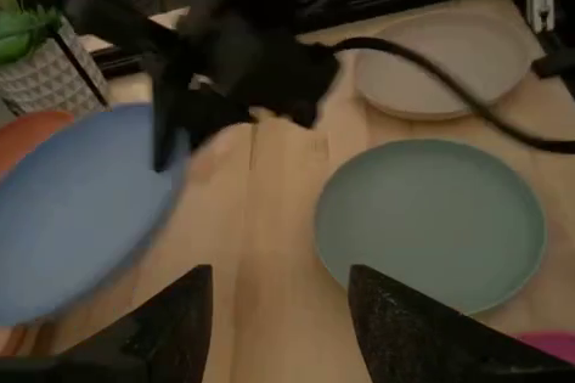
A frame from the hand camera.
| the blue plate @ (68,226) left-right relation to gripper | left |
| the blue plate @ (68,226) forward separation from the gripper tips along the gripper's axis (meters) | 0.179 |
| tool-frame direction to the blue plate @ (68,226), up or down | down |
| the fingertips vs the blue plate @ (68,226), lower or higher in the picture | lower |
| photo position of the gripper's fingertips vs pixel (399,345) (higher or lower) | higher |
